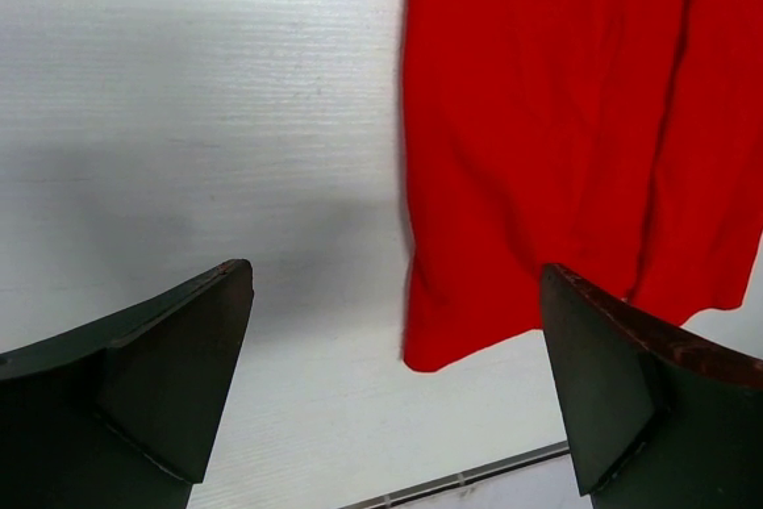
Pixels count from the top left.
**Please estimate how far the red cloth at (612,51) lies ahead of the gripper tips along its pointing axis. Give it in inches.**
About 5.1 inches.

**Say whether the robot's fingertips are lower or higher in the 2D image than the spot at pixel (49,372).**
Higher.

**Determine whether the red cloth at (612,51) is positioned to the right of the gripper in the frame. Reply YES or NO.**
YES

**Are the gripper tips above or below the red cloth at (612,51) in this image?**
Below.

